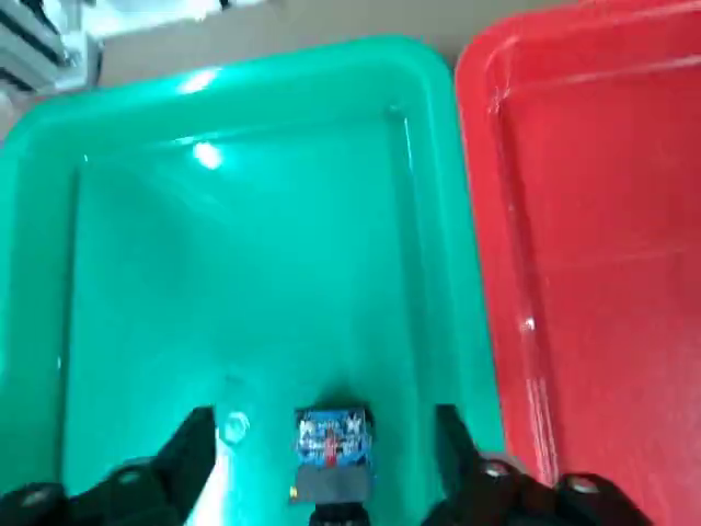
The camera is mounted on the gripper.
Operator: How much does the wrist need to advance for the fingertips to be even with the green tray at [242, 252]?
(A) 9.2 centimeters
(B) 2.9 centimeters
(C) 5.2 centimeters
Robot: (A)
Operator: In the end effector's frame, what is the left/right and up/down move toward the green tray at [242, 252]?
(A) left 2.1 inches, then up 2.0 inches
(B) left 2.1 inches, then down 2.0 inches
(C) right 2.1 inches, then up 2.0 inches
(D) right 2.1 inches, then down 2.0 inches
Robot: (A)
